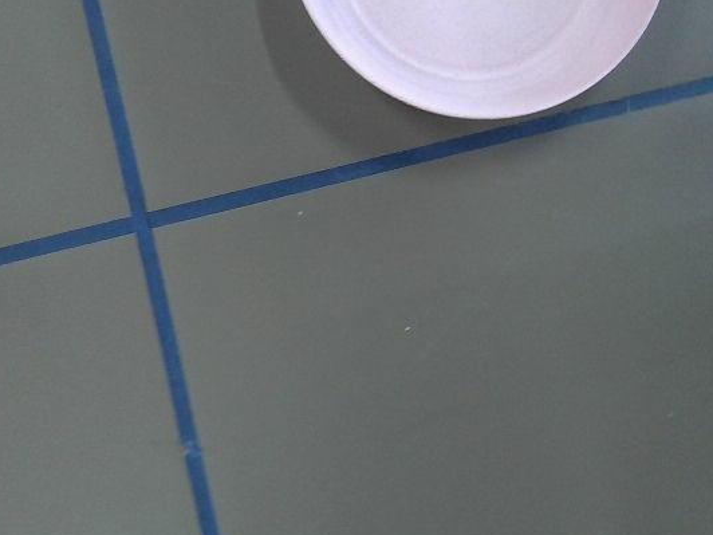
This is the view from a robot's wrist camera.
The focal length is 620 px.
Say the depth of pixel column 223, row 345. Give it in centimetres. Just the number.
37.4
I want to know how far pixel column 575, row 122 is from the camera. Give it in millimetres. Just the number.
391
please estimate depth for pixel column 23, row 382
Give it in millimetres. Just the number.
366
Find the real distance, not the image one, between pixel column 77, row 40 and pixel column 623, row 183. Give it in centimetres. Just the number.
34.8
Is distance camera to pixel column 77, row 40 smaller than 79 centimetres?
yep
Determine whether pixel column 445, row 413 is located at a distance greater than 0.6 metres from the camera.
nope
